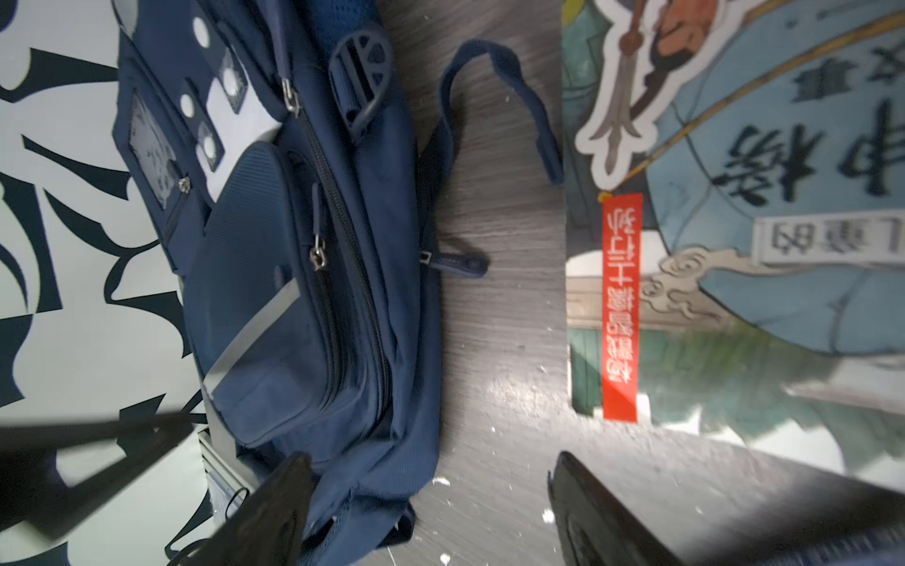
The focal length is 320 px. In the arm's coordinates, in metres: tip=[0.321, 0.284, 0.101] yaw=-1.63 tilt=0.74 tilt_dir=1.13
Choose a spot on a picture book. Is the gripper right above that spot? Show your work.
Picture book: at (734, 245)
Going straight down, the gripper lands at: (544, 362)
Offset right in the picture: about 0.061 m
Offset up in the picture: about 0.059 m
Picture right, in the arm's axes = (cos(yaw), sin(yaw)) = (cos(-1.63), sin(-1.63)) = (-0.059, -0.998)
Picture up, in the arm's axes = (-sin(yaw), cos(yaw)) = (0.998, -0.059)
Move = offset right * picture right + offset up * picture up = 0.061 * (-0.059, -0.998) + 0.059 * (0.998, -0.059) = (0.055, -0.064) m
New position = tip + move = (0.321, 0.284) + (0.055, -0.064) = (0.376, 0.220) m
Distance to move = sqrt(0.055^2 + (-0.064)^2) = 0.084 m
Lined up (within 0.02 m)? 0.084 >= 0.02, so no
